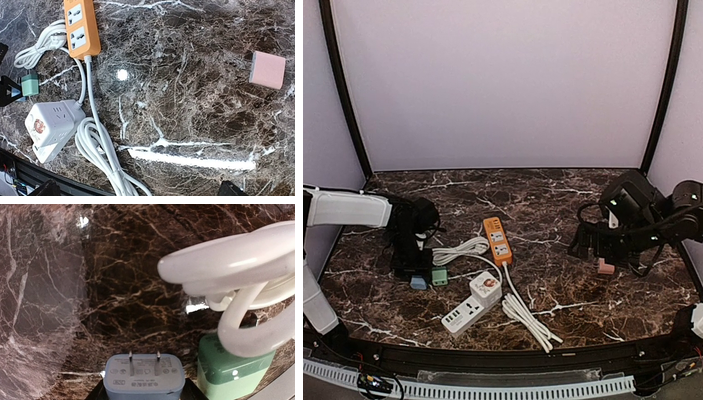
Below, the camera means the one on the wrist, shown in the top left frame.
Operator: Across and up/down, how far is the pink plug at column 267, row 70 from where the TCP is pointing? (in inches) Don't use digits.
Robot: Six inches right, one inch up
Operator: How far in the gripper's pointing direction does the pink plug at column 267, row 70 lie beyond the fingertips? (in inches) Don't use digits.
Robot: Five inches
